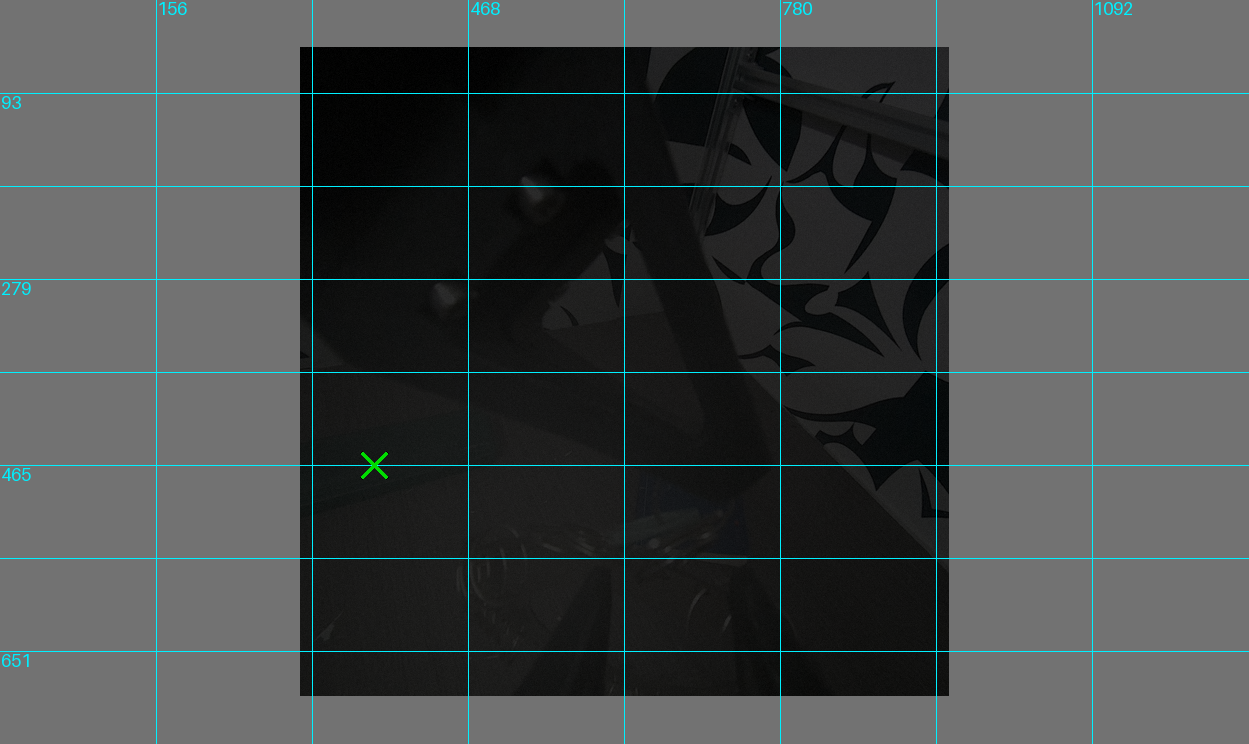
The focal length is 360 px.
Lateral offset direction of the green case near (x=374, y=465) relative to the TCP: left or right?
left
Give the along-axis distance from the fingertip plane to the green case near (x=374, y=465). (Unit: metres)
0.235
